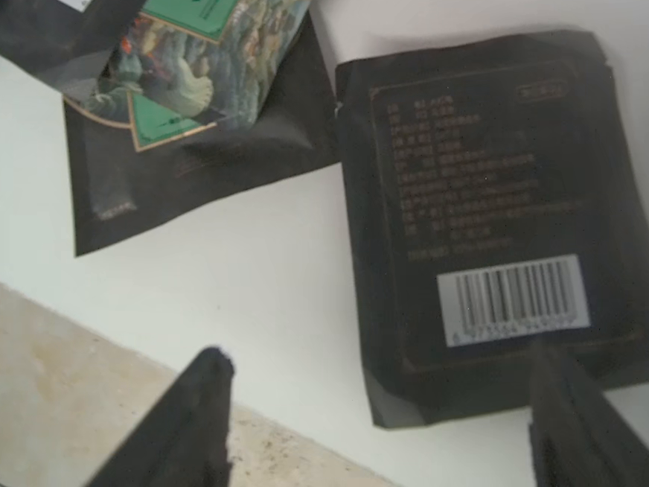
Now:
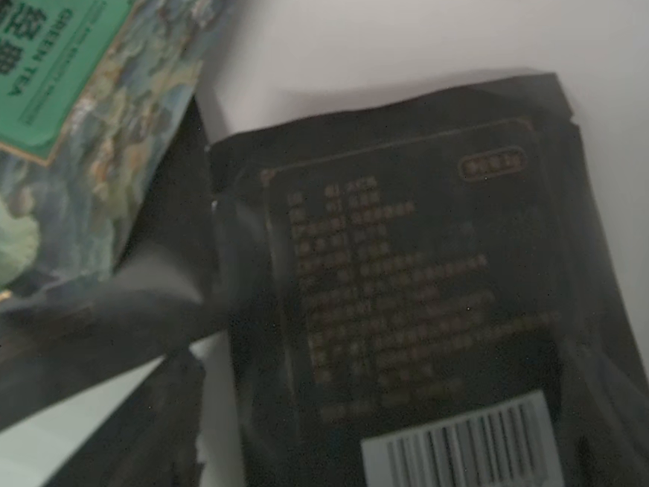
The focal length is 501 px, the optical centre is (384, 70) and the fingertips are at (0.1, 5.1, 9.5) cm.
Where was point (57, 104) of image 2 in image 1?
[223, 7]
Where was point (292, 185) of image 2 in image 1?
[390, 99]
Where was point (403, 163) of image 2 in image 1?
[472, 88]
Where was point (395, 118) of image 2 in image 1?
[466, 55]
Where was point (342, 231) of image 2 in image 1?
[427, 132]
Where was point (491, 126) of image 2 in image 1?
[540, 64]
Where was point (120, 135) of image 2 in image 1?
[263, 28]
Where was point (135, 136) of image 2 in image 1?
[271, 30]
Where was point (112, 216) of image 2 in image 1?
[257, 78]
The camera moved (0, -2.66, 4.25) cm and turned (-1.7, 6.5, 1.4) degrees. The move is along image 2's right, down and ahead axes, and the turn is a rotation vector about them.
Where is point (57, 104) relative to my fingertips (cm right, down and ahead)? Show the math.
In image 1: (223, 7)
Lens distortion: small
Corrected for the turn = (223, 7) rotated by (1.7, -6.5, -1.4) degrees = (155, -6)
Shift in y = -6 − 104 = -110 px
Pixels from centre = -6 − 70 = -76 px
Depth = (focal length × move down − pixels from centre × move ahead) / shift = (501 × (-2.66) − (-76) × 4.25) / (-110) = (-1332.66 − (-323)) / (-110) = -1009.66 / (-110) = 9.2 cm
Right of the camera = (x − centre x) × depth / focal length = (57 − 384) × 9.2 / 501 = -6.0 cm
Down from the camera = (y − centre y) × depth / focal length = (104 − 70) × 9.2 / 501 = 0.6 cm
From the fingertips = (right, down, depth) − fingertips = (-6.0, 0.6, 9.2) − (0.1, 5.1, 9.5) = (-6.1, -4.5, -0.3) cm
Between the fingers? no
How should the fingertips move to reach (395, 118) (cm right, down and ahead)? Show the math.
In image 1: (466, 55)
Lens distortion: small, but non-square pixels can throw off triangulation
Estimated depth ≈ 10.7 cm
Right of the camera = (x − centre x) × depth / focal length = (395 − 384) × 10.7 / 501 = 0.2 cm
Down from the camera = (y − centre y) × depth / focal length = (118 − 70) × 10.7 / 501 = 1.0 cm
From the fingertips = (right, down, depth) − fingertips = (0.2, 1.0, 10.7) − (0.1, 5.1, 9.5) = (0.1, -4.1, 1.2) cm
Between the fingers? no
